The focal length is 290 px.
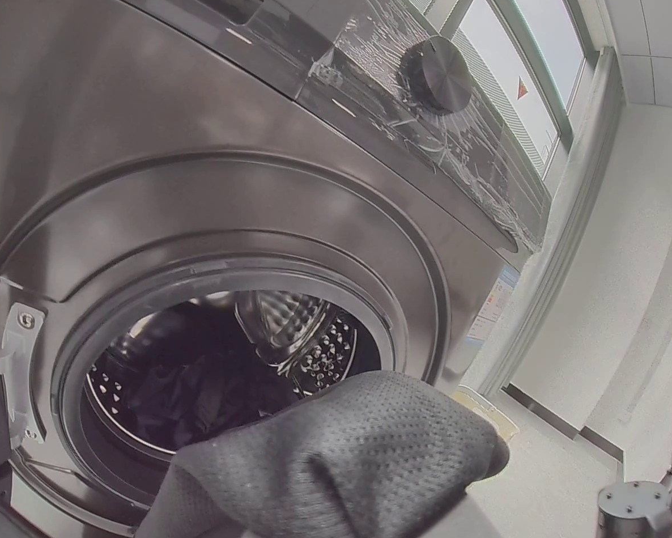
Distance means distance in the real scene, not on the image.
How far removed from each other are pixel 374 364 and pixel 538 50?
1.90 metres

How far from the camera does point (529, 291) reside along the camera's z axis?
1.66 meters

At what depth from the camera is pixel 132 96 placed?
118mm

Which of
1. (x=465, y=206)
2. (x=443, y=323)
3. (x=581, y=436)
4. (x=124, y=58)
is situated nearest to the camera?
(x=124, y=58)

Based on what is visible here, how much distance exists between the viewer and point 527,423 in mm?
1725

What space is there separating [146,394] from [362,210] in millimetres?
415

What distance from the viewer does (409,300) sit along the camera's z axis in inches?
10.87

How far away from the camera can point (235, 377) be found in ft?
1.35

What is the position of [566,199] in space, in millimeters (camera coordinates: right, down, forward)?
(1522, -433, 1564)

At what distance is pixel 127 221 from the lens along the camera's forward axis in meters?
0.15

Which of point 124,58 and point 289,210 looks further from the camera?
point 289,210

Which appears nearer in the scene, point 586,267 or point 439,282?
point 439,282

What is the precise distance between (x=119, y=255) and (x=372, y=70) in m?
0.19

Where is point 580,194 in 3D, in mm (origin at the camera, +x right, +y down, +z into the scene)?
(1670, -482, 1565)

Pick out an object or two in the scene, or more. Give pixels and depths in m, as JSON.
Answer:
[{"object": "drum", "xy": [195, 376], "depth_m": 0.385}]

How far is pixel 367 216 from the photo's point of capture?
0.21 m

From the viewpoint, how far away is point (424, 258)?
0.846 feet

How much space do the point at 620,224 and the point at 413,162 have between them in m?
2.61
